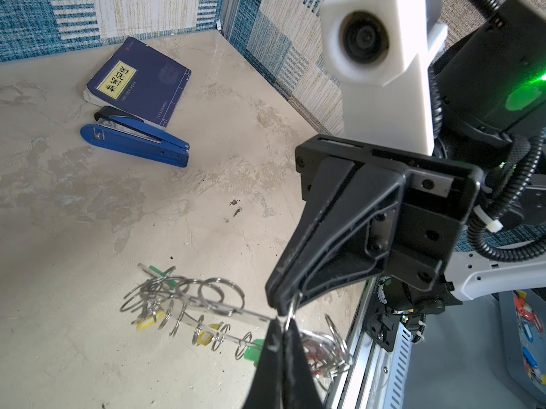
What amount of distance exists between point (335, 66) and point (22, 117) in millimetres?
477

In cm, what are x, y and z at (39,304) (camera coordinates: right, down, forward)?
(-26.7, 10.8, 27.5)

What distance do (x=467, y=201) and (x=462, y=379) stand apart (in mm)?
602

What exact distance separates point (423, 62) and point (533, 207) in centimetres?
17.7

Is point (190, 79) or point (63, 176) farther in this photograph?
point (190, 79)

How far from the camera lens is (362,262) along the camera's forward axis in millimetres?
133

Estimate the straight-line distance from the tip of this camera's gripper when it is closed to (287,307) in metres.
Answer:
0.009

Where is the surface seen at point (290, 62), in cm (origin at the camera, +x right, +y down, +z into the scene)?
(5.3, -39.3, 66.4)

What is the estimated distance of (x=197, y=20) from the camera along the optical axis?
0.63 m

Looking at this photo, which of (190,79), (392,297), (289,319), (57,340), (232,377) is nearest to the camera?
(289,319)

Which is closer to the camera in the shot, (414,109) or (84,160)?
(414,109)

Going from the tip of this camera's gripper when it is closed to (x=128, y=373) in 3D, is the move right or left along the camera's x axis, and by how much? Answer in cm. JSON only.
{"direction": "left", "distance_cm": 17.1}

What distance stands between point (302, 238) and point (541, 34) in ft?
0.52

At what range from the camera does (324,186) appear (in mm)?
121

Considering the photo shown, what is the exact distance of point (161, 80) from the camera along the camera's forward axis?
1.577ft

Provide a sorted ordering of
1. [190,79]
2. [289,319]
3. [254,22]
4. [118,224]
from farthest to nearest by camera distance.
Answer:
[254,22] > [190,79] > [118,224] > [289,319]

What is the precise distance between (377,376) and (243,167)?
44.5 cm

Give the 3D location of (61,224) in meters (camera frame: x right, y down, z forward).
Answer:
(-0.280, 0.024, 0.315)

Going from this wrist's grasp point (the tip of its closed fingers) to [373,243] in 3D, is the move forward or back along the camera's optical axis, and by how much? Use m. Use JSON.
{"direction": "forward", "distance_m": 0.034}

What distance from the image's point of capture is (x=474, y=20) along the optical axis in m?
0.41

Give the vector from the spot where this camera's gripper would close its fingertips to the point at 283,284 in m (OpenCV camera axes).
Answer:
(0.002, -0.016, 0.005)

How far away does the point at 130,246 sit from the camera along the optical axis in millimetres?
337

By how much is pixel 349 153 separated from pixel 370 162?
0.01m

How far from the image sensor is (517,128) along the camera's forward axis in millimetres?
143

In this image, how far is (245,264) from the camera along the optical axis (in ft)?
1.30

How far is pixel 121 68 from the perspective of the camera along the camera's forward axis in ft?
1.46
